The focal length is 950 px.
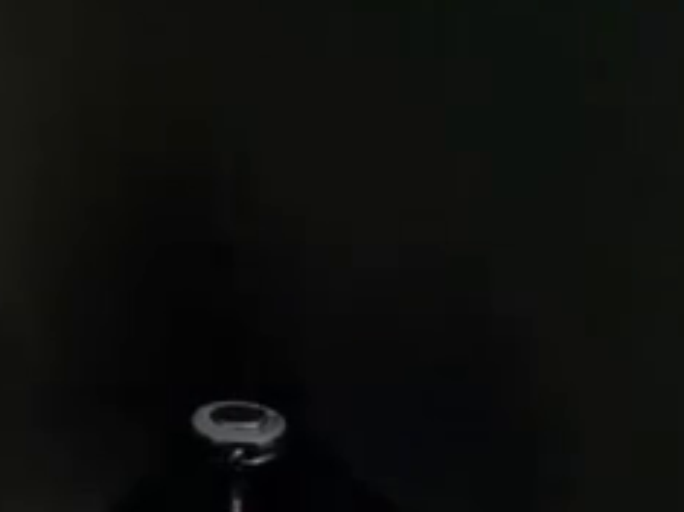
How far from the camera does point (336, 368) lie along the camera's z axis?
5.53 inches

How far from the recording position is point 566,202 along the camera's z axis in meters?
0.146

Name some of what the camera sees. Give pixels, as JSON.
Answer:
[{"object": "battery", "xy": [240, 426]}]

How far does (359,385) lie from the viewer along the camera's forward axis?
0.464ft

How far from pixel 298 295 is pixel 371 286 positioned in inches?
0.42

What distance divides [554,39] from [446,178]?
0.081 feet

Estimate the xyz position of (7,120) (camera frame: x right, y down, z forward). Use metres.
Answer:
(-0.048, -0.020, 0.130)

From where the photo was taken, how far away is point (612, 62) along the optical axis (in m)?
0.147

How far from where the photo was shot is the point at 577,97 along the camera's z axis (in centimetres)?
14.6

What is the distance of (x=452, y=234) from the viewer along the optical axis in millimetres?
143

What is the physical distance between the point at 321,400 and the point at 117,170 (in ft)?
0.146

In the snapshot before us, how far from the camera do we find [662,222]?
14.9 centimetres

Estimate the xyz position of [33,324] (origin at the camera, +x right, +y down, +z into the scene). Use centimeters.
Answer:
(-4.4, 1.0, 13.1)

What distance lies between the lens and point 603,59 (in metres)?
0.147

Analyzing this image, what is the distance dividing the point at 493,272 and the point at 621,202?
0.81 inches
